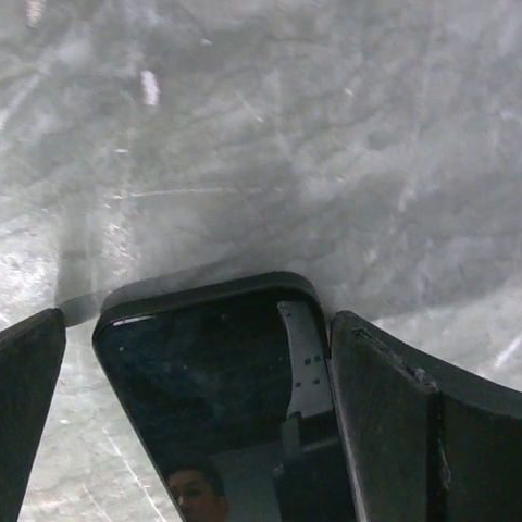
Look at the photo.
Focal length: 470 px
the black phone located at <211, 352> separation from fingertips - 1.2 centimetres
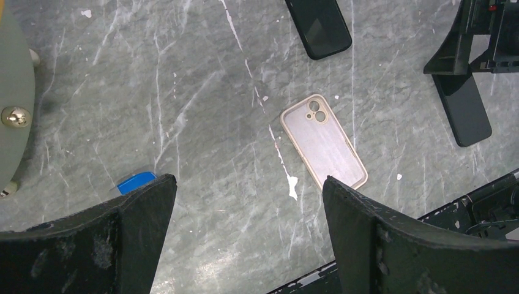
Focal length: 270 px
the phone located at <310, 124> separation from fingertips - 25.9 centimetres
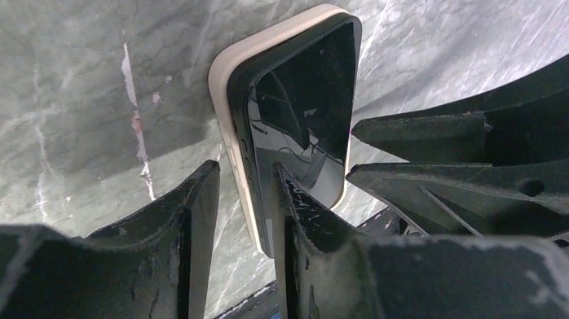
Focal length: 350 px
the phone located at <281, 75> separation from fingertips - 4.2 centimetres
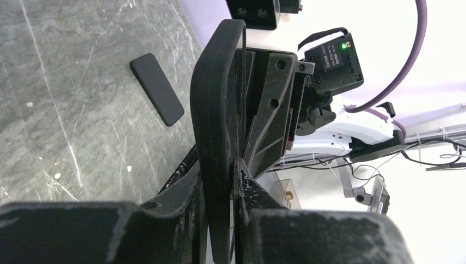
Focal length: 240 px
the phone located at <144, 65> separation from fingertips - 39.0 centimetres
